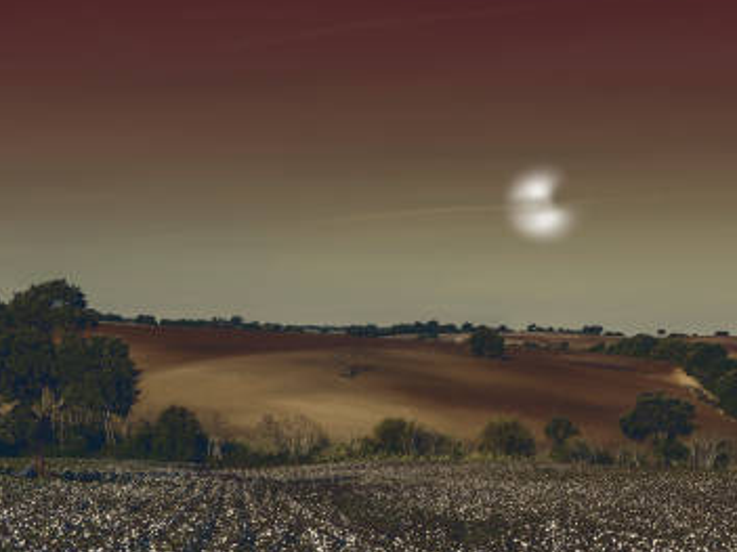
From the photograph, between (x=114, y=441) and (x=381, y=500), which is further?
(x=114, y=441)

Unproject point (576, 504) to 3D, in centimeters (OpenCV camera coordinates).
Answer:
(836, 923, 3564)

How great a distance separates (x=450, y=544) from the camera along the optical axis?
25.2 meters

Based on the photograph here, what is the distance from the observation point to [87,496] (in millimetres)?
34890

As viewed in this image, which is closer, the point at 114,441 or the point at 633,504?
the point at 633,504

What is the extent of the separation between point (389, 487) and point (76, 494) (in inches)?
620

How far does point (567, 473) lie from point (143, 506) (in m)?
31.4

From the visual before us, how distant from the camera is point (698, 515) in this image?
32300mm

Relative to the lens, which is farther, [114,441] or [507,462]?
[114,441]

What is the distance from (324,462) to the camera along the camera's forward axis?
240ft

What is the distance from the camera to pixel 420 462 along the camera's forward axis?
6677 centimetres

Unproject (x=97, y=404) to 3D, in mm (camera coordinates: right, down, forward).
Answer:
(-15618, 7445, 52069)

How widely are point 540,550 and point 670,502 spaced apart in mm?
15139

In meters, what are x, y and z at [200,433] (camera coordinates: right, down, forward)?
(-14.64, 13.81, 78.34)

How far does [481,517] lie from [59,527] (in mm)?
14618

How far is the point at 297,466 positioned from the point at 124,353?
1921cm

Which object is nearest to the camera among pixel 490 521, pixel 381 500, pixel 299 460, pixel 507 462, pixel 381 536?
pixel 381 536

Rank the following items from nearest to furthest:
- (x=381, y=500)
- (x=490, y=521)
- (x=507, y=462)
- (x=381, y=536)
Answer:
(x=381, y=536) → (x=490, y=521) → (x=381, y=500) → (x=507, y=462)

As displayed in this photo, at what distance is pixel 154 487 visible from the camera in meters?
41.0

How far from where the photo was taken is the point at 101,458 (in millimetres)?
73295

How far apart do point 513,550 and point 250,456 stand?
54.7 metres

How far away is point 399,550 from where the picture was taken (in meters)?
23.1

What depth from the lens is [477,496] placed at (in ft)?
129
